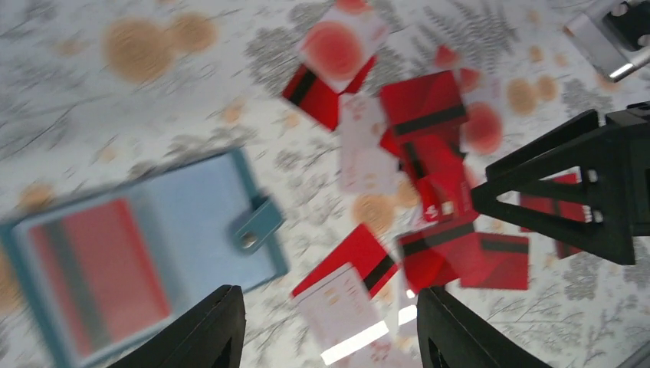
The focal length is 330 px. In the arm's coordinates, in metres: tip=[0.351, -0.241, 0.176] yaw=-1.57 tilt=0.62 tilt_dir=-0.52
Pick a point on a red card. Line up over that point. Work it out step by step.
Red card: at (359, 251)
Spot straight below the gripper: (262, 250)
Error right in the picture ~ 0.083 m
Error up in the picture ~ -0.005 m
Picture right, in the arm's axes = (cos(yaw), sin(yaw)) = (cos(-1.57), sin(-1.57)) = (0.001, -1.000)
Picture up, in the arm's axes = (-sin(yaw), cos(yaw)) = (1.000, 0.001)
Move = error right * picture right + error up * picture up = 0.083 * (0.001, -1.000) + (-0.005) * (1.000, 0.001) = (-0.005, -0.083) m
New position = tip + move = (0.351, -0.241) + (-0.005, -0.083) = (0.346, -0.324) m
Length of the move = sqrt((-0.005)**2 + (-0.083)**2) = 0.083 m
Lined up already (within 0.02 m)? 0.083 >= 0.02, so no
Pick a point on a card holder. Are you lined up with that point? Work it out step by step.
Card holder: at (125, 254)
Spot straight below the gripper: (262, 250)
Error right in the picture ~ -0.089 m
Error up in the picture ~ 0.000 m
Picture right, in the arm's axes = (cos(yaw), sin(yaw)) = (cos(-1.57), sin(-1.57)) = (0.001, -1.000)
Picture up, in the arm's axes = (-sin(yaw), cos(yaw)) = (1.000, 0.001)
Move = error right * picture right + error up * picture up = -0.089 * (0.001, -1.000) + 0.000 * (1.000, 0.001) = (0.000, 0.089) m
New position = tip + move = (0.351, -0.241) + (0.000, 0.089) = (0.351, -0.152) m
Length of the move = sqrt(0.000**2 + 0.089**2) = 0.089 m
Lined up (within 0.02 m)? 0.089 >= 0.02, so no
